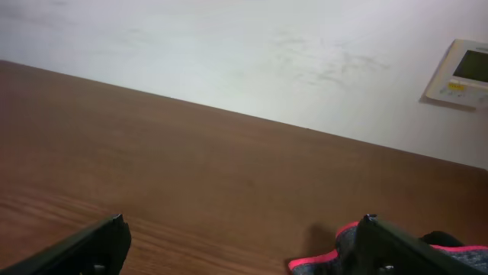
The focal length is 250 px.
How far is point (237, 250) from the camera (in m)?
0.286
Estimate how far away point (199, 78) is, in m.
0.607
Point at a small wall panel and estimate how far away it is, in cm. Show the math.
Pixel: (461, 72)
Opposite edges: (453, 107), (464, 40)
Apparent span = √((464 - 453)² + (107 - 40)²) = 68 px
Physical span ≈ 14.2 cm
Depth = focal length · physical span / apparent span = 250 · 14.2 / 68 = 52.2 cm
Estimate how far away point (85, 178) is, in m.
0.342
